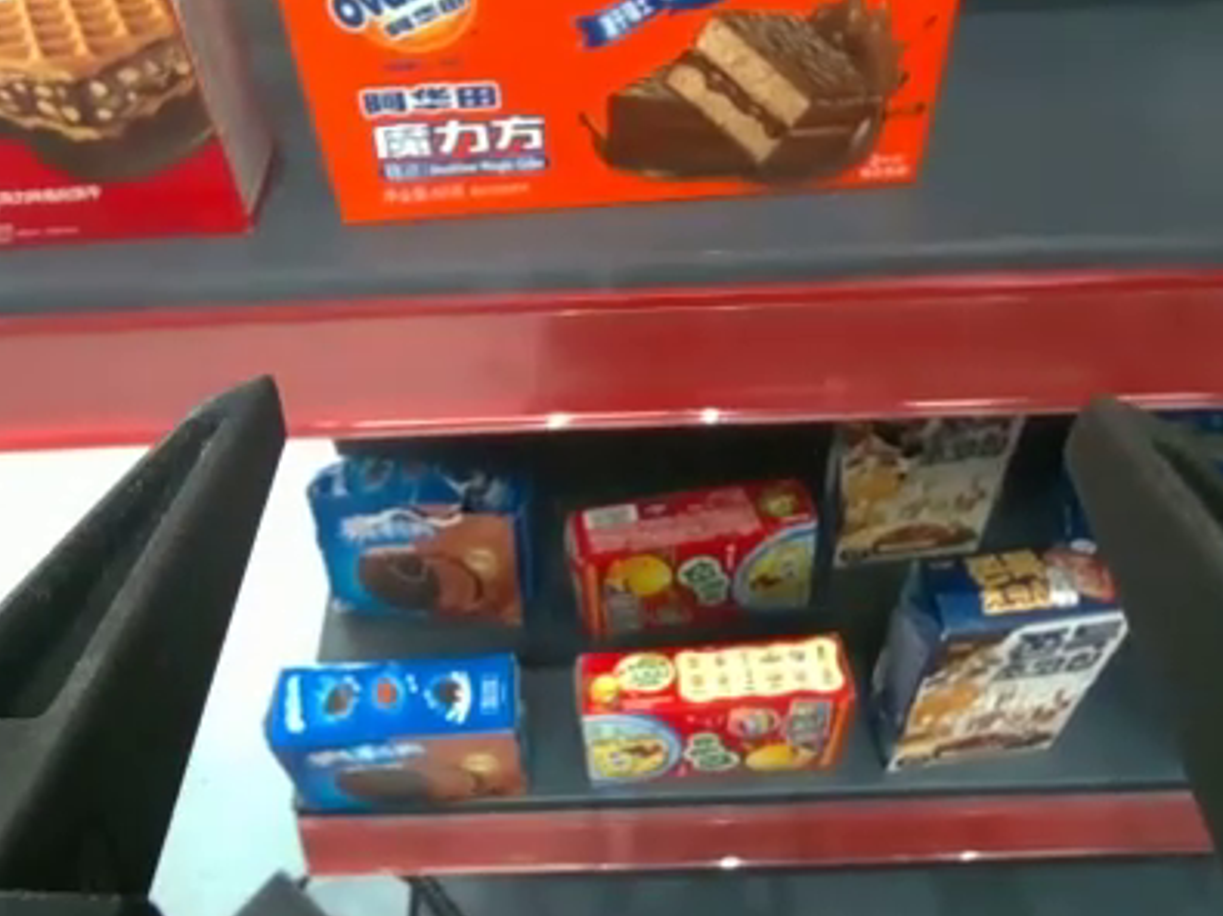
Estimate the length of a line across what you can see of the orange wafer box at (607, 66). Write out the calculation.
Real size ≈ 17.2 cm
Opposite edges: (298, 66), (942, 66)
Apparent size = 942 − 298 = 644 px
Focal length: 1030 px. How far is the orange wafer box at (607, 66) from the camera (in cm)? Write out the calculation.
Distance from the camera = focal length × real size ÷ apparent size = 1030 × 17.2 ÷ 644 = 27.5 cm
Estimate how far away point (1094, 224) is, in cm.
29.7
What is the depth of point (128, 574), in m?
0.094
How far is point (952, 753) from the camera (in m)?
0.634
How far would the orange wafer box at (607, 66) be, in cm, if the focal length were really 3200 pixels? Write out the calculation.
Distance from the camera = focal length × real size ÷ apparent size = 3200 × 17.2 ÷ 644 = 85.5 cm
